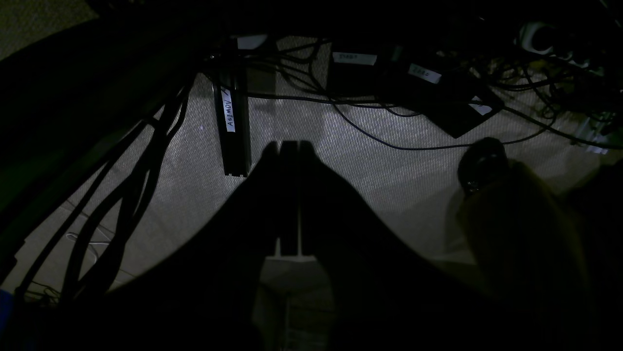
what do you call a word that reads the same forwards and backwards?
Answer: a palindrome
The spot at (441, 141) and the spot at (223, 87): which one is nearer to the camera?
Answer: The spot at (223, 87)
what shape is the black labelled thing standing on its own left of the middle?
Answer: it's a long, narrow rectangle.
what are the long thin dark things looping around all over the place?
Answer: cables
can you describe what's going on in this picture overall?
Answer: it's a dim view looking down at a greyish surface cluttered with dark cables and a few black boxes or adapters with pale labels. the dark gripper pokes up from the bottom middle, and more shadowy gear sits around the edges.
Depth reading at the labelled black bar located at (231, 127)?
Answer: About 0.626 m
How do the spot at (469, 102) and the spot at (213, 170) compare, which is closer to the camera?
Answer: The spot at (469, 102)
